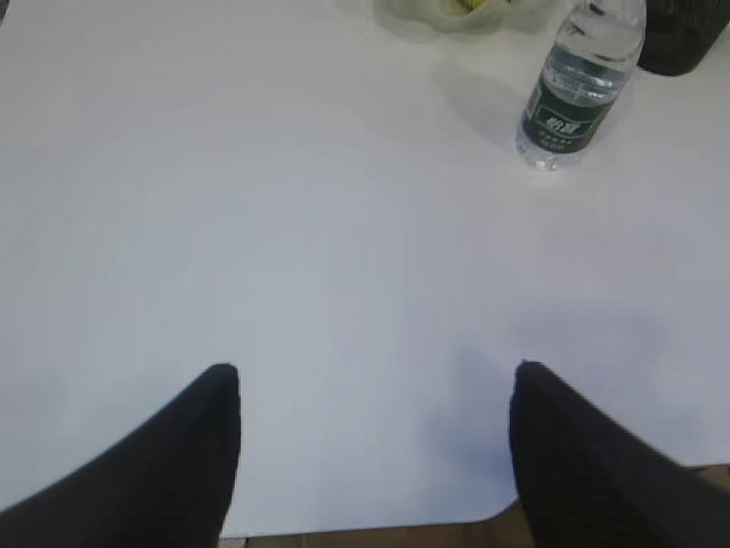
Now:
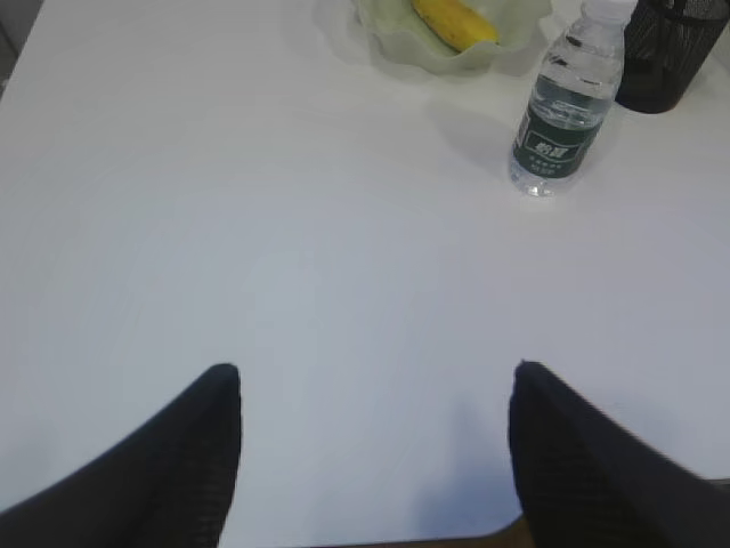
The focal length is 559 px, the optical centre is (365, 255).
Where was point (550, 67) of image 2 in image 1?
[567, 38]
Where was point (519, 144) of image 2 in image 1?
[529, 117]
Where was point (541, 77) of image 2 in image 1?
[556, 47]
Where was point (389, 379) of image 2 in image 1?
[390, 366]
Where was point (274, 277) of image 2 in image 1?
[274, 259]
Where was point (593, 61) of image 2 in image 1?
[614, 31]
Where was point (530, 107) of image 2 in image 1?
[543, 81]
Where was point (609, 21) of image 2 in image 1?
out of view
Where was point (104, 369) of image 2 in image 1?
[105, 355]
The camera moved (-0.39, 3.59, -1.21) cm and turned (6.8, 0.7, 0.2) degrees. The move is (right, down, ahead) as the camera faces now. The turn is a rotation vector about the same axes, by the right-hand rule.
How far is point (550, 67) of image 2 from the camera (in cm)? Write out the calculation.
In image 1: (567, 38)
Lens distortion: small
Corrected for the turn = (567, 38) rotated by (-6.8, -0.7, -0.2) degrees = (551, 111)
Parallax in y = 111 - 67 = 44 px
Pixels from centre = 111 - 255 = -144 px
Depth = (focal length * move down - pixels from centre * move ahead) / parallax = (559 * 3.59 - (-144) * (-1.21)) / 44 = (2006.81 - 174.24) / 44 = 1832.57 / 44 = 41.6 cm
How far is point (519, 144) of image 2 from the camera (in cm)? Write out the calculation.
In image 1: (529, 117)
Lens distortion: small
Corrected for the turn = (529, 117) rotated by (-6.8, -0.7, -0.2) degrees = (518, 186)
Parallax in y = 186 - 144 = 42 px
Pixels from centre = 186 - 255 = -69 px
Depth = (focal length * move down - pixels from centre * move ahead) / parallax = (559 * 3.59 - (-69) * (-1.21)) / 42 = (2006.81 - 83.49) / 42 = 1923.32 / 42 = 45.8 cm
